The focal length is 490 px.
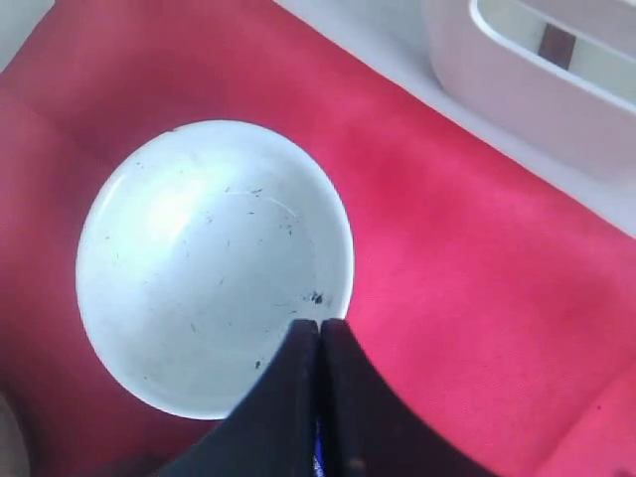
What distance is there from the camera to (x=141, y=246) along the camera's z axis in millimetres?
253

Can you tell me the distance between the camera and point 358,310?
244 millimetres

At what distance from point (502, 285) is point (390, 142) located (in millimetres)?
88

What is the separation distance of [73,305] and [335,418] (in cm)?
24.2

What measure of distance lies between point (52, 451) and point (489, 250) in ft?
0.837

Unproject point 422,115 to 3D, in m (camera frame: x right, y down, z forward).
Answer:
(0.054, -0.052, 0.247)

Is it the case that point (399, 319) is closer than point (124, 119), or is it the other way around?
point (399, 319)

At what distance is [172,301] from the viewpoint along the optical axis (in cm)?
26.0

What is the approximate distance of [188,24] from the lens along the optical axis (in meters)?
0.281

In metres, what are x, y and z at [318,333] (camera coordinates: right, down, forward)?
(0.000, 0.025, 0.107)

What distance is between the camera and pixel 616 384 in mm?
216

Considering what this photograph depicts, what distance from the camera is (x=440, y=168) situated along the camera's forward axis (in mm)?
243

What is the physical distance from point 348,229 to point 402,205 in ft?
0.175

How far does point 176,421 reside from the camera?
257 millimetres

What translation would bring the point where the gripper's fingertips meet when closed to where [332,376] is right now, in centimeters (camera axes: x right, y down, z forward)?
(0.1, -0.5, -3.0)

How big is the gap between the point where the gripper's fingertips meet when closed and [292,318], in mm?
132

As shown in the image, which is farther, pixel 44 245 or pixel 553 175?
pixel 44 245

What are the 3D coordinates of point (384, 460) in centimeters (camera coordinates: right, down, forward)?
(0.9, 3.1, 6.4)

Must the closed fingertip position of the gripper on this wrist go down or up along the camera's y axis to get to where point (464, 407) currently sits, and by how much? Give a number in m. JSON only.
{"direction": "down", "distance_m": 0.054}

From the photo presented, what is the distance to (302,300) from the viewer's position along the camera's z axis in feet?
0.820

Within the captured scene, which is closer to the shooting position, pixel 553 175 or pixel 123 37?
pixel 553 175

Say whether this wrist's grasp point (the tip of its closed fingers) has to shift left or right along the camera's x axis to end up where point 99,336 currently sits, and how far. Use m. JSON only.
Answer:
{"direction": "left", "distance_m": 0.098}

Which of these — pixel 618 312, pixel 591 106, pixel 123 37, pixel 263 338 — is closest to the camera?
pixel 591 106

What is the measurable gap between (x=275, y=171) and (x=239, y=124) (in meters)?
0.029

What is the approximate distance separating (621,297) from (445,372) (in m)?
0.084

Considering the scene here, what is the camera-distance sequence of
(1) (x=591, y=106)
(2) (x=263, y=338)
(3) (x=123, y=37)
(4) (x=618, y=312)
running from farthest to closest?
1. (3) (x=123, y=37)
2. (2) (x=263, y=338)
3. (4) (x=618, y=312)
4. (1) (x=591, y=106)

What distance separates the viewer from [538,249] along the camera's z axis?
9.01 inches
